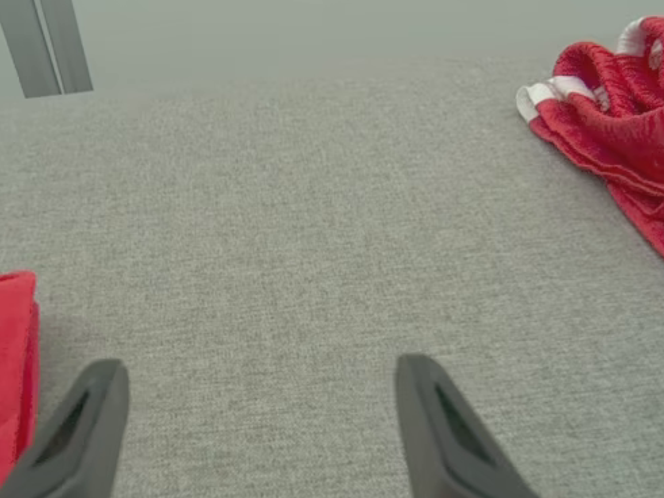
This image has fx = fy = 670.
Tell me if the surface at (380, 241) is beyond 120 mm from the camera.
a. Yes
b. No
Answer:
a. Yes
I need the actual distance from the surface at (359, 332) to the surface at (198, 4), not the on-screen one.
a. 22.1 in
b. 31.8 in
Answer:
a. 22.1 in
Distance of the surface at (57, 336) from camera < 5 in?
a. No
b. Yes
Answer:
a. No
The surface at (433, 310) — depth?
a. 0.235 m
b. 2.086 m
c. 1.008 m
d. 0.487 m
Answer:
a. 0.235 m
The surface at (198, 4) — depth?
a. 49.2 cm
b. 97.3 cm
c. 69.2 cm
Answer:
c. 69.2 cm
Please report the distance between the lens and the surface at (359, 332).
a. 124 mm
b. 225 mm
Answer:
b. 225 mm
